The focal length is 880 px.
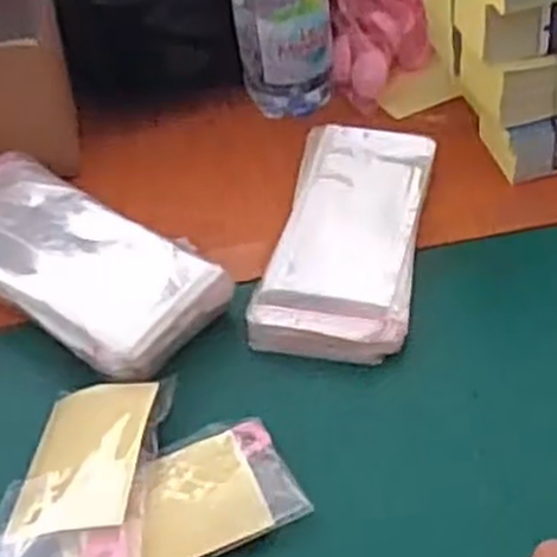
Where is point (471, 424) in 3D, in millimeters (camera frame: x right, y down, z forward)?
(108, 82, 483)

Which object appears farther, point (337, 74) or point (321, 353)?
point (337, 74)

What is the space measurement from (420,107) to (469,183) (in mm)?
95

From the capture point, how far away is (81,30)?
2.156 feet

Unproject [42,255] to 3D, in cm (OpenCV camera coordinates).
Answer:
(-13.2, -1.3, 51.8)

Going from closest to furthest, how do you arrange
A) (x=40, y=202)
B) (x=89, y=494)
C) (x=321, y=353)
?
(x=89, y=494) → (x=321, y=353) → (x=40, y=202)

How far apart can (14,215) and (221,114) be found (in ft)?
0.616

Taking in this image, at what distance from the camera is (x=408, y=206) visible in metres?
0.550

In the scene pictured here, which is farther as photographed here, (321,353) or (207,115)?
(207,115)

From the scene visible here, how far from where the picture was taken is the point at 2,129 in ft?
1.946

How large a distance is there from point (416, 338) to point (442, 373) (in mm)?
28

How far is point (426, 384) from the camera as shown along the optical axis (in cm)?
49.5

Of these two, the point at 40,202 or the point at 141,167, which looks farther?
the point at 141,167

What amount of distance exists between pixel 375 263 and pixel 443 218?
2.84 inches

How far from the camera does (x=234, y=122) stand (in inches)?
26.19

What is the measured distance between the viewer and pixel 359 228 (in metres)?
0.541

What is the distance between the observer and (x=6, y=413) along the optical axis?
504 millimetres

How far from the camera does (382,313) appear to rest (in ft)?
1.601

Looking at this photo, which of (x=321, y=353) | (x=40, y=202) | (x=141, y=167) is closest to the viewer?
(x=321, y=353)

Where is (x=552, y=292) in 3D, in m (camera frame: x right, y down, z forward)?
(0.166, 0.008, 0.520)

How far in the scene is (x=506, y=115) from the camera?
56.5cm

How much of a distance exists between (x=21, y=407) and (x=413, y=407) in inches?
8.57

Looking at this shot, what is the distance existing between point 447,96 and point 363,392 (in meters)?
0.275
